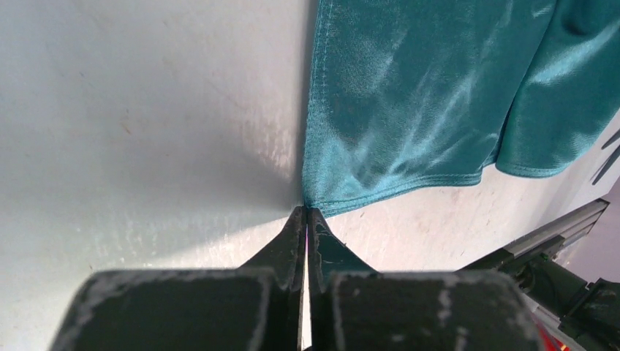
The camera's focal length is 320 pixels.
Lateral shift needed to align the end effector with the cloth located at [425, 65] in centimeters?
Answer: right by 5.7 centimetres
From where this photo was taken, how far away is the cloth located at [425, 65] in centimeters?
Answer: 15.3 centimetres
